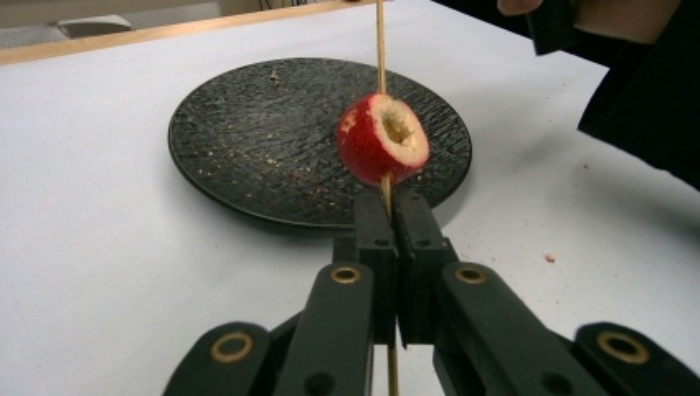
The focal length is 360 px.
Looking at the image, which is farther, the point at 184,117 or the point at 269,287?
the point at 184,117

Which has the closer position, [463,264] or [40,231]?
[463,264]

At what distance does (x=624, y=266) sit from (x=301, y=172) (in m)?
0.205

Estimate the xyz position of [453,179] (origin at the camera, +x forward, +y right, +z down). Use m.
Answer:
(0.224, 0.066, -0.012)

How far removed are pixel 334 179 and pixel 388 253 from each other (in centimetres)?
15.5

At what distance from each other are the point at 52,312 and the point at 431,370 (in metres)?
0.172

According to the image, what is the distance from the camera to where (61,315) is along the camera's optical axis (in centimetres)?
15.9

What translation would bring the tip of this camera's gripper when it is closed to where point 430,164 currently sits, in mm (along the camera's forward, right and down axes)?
(131, 45, -29)

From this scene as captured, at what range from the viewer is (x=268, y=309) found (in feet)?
0.562

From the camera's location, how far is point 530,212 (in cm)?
24.0

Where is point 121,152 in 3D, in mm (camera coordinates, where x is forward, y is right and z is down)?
(243, -156, -31)

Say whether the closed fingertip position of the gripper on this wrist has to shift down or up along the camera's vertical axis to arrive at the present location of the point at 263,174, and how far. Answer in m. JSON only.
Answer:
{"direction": "up", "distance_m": 0.021}

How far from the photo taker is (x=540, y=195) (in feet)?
0.833

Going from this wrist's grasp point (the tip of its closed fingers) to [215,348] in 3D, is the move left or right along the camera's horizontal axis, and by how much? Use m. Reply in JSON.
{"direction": "left", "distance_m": 0.032}

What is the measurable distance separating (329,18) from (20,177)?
0.399m

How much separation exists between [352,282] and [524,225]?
0.644ft

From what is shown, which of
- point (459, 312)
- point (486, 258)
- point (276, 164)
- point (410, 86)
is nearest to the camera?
point (459, 312)

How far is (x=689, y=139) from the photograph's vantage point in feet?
0.658

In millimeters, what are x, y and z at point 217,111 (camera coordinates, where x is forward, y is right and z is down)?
(261, -96, -63)

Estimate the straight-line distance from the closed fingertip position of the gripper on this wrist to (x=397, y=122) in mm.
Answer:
36

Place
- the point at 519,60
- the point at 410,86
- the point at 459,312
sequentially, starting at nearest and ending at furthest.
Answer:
the point at 459,312 < the point at 410,86 < the point at 519,60

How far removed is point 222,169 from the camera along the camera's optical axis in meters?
0.216

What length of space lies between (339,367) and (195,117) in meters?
0.236

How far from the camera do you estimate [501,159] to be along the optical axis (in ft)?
0.927

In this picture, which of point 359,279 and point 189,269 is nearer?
point 359,279

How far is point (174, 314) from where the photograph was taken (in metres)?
0.165

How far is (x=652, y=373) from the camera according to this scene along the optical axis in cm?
5.0
